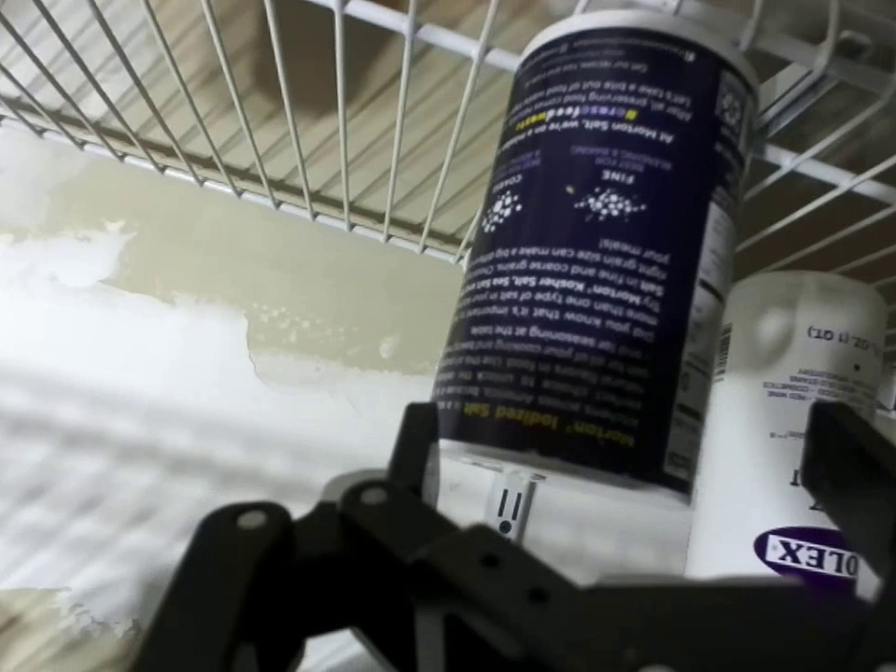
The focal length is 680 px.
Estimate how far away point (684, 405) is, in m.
0.188
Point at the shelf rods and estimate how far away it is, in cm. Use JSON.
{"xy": [417, 33], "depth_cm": 23.9}
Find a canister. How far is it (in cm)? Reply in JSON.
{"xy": [604, 244], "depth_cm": 18.9}
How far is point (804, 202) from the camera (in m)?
0.291
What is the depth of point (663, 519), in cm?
51.4
